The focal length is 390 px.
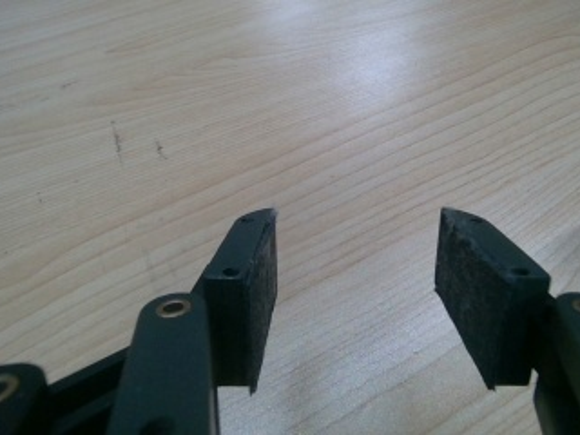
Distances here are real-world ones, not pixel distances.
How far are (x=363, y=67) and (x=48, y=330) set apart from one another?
0.712ft

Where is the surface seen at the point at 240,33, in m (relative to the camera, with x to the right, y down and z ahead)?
(-0.035, -0.132, 0.285)

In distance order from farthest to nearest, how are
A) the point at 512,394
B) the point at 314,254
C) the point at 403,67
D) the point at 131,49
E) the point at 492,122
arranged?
the point at 131,49 > the point at 403,67 > the point at 492,122 > the point at 314,254 > the point at 512,394

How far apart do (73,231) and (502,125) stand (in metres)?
0.23

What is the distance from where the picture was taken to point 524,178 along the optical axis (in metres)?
0.18

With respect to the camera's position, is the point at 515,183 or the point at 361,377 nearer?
the point at 361,377

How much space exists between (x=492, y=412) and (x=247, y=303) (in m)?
0.10

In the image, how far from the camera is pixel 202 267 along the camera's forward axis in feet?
0.57

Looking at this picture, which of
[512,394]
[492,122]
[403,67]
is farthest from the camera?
[403,67]

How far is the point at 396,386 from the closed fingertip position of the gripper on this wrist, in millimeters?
60

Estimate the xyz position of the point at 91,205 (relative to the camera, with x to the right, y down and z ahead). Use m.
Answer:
(-0.098, -0.006, 0.201)

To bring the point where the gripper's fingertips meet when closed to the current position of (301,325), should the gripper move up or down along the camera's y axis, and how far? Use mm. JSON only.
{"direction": "down", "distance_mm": 34}

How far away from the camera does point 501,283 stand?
70 mm

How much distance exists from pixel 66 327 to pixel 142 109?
0.442ft

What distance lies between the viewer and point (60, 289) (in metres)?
0.17

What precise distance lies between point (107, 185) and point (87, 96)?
0.274 feet

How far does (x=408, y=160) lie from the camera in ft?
0.65

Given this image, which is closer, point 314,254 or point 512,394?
point 512,394

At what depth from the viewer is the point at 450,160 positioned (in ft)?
0.64

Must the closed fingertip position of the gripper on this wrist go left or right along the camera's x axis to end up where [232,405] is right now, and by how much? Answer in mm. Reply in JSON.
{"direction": "left", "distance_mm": 37}

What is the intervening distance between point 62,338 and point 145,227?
0.184 ft

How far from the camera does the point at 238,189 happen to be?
7.78 inches

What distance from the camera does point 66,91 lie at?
0.859 ft

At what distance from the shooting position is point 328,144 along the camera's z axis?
8.26 inches

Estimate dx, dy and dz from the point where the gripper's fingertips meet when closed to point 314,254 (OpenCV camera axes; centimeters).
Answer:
(-0.7, 0.9, 5.8)

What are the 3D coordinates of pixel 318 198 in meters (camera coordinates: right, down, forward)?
(0.014, -0.009, 0.189)

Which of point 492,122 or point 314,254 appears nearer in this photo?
point 314,254
